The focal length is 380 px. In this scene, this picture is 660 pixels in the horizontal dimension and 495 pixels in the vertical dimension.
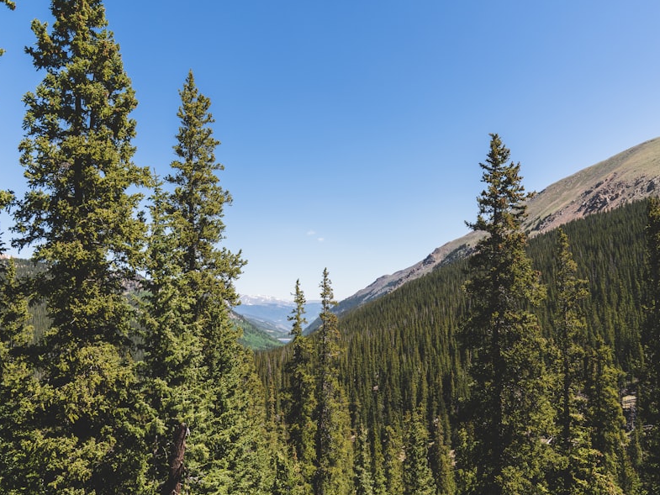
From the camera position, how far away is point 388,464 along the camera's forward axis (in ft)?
174

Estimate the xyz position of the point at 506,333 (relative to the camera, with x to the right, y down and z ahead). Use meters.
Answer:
(7.45, 3.63, 15.91)

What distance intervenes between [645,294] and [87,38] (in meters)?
29.5

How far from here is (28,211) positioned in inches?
412

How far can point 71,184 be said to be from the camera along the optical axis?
1092cm

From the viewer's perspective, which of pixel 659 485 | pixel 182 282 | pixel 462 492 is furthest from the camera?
pixel 659 485

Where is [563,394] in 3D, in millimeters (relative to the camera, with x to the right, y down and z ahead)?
(12343, 7787, 19785)

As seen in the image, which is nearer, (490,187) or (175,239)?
(175,239)

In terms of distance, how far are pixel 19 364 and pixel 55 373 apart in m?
0.99

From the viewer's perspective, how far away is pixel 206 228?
17.2 metres

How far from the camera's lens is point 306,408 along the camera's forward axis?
29.5 metres

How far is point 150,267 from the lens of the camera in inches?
504

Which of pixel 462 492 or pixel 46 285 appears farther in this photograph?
pixel 462 492

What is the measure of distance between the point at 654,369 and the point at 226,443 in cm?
2349

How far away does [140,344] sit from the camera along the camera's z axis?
1266cm

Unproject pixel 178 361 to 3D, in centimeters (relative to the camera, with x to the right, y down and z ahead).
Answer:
(-485, 369, 1239)

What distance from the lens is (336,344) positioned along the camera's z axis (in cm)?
3039

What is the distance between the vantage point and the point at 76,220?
1063cm

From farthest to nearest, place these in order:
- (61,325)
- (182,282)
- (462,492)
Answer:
(462,492) → (182,282) → (61,325)

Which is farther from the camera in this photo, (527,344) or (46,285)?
(527,344)

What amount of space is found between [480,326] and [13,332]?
17808 mm

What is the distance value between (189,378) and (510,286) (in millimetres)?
12828

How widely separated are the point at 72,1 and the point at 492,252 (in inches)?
673
